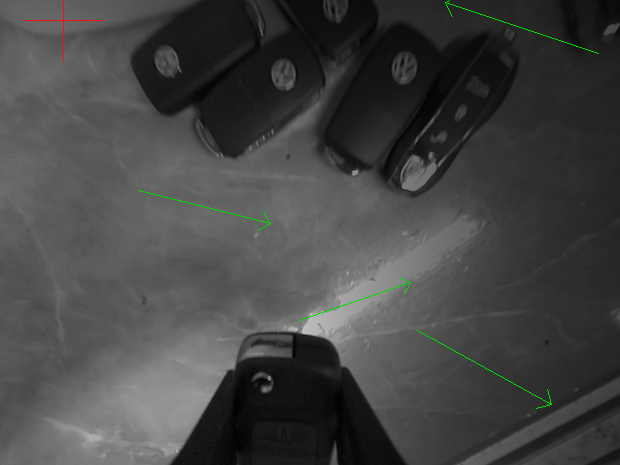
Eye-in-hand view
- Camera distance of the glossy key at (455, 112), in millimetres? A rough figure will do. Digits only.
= 124
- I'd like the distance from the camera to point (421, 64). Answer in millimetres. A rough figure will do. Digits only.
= 125
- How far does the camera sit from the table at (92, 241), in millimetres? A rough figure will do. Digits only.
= 144
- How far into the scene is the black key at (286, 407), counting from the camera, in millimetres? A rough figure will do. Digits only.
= 71
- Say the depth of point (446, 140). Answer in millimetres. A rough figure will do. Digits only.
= 127
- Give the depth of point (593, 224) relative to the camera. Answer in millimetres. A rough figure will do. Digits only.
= 153
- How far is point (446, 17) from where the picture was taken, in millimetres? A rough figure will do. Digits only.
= 138
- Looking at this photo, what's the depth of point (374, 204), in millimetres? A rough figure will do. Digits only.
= 148
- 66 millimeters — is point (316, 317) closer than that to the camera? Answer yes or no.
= No
